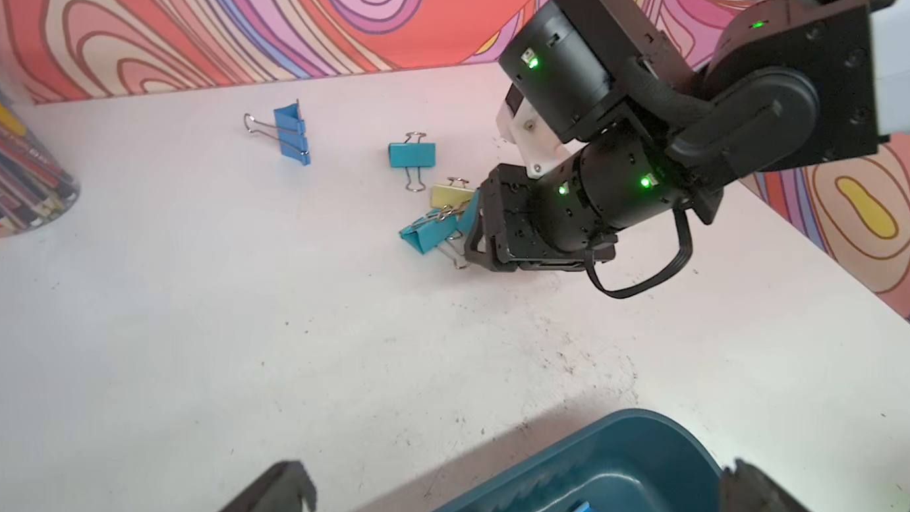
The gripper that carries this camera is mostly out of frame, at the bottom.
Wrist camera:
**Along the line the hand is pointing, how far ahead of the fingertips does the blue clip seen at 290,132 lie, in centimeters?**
38.4 cm

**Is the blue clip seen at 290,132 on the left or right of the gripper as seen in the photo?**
left

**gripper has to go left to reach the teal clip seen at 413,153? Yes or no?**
yes

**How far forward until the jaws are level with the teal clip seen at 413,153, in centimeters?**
42.2 cm

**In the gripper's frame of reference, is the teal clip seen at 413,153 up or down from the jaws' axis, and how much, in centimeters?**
down 5.7 cm

